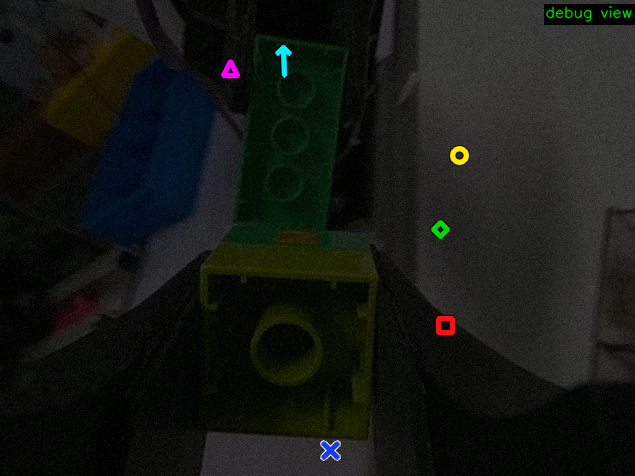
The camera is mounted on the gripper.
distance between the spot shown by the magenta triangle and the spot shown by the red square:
0.153 metres
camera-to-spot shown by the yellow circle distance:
0.565 metres
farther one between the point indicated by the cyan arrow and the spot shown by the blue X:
the spot shown by the blue X
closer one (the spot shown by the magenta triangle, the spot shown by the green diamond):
the spot shown by the magenta triangle
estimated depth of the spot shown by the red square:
0.099 metres
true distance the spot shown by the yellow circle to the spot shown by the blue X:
0.275 metres
